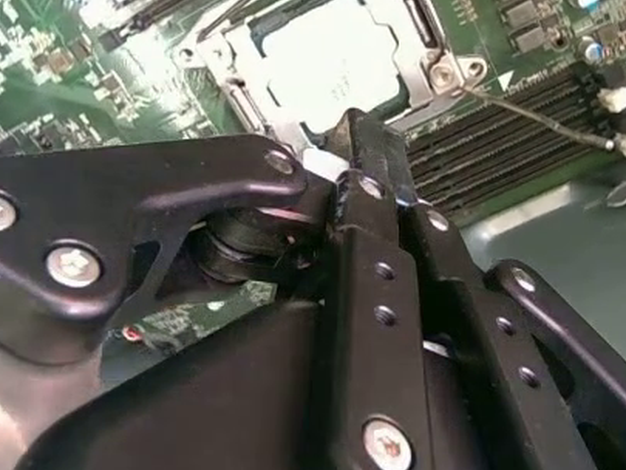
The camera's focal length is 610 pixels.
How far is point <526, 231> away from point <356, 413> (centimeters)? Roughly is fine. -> 21
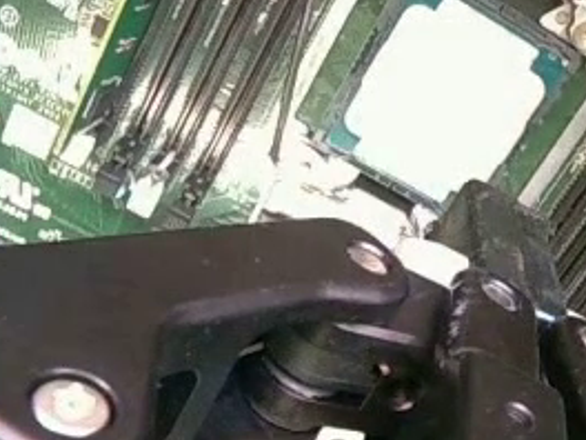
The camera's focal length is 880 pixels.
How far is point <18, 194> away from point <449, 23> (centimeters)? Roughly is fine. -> 14
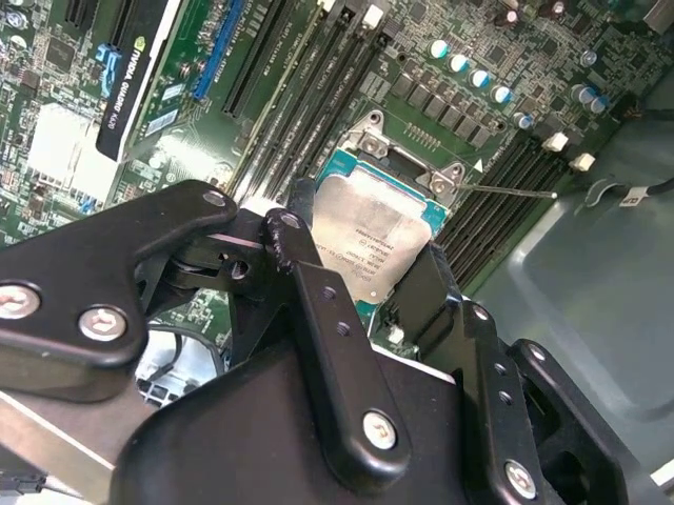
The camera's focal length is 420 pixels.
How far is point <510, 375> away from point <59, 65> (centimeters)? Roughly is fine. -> 25
